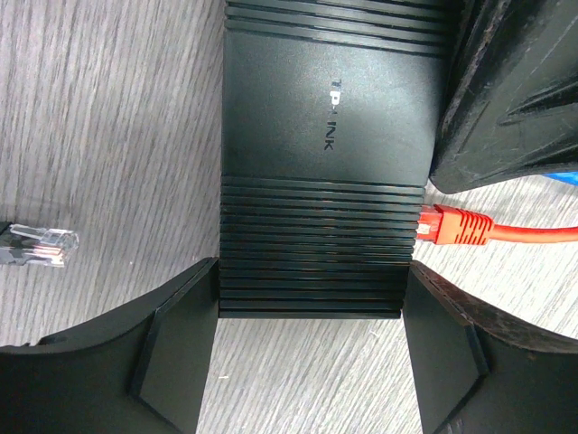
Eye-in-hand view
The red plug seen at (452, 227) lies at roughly 13.9 cm from the camera.
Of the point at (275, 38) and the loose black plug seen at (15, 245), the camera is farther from the loose black plug seen at (15, 245).
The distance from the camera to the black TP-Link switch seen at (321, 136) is 11.5 cm.
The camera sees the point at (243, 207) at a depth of 12.1 cm.
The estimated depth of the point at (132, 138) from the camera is 13.6 cm.
